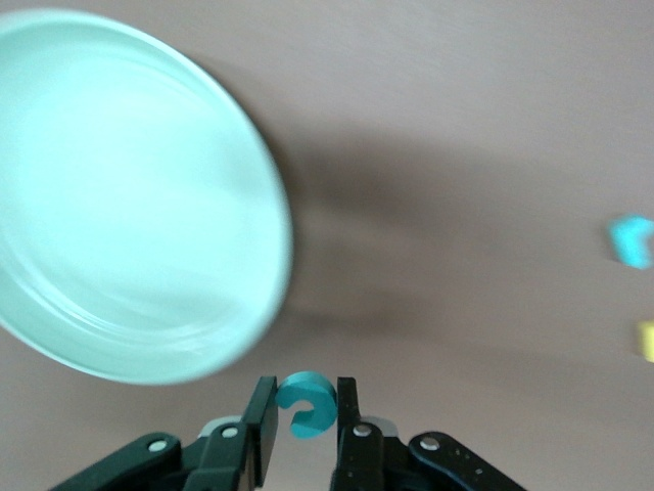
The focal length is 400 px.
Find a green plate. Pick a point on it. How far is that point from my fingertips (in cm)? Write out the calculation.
Where the fingertips would meet: pixel (305, 399), depth ≈ 16.4 cm
Green plate: pixel (124, 193), depth ≈ 21.9 cm
Forward = object depth − fingertip depth = 21.9 − 16.4 = 5.5 cm
Right of the fingertips ≈ -10.4 cm
Down from the fingertips ≈ -9.3 cm
Distance = √(forward² + right² + down²) = √(5.5² + (-10.4)² + (-9.3)²) = 15.0 cm
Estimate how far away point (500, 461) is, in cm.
26.8
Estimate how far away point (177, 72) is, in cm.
18.3
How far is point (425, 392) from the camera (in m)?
0.254
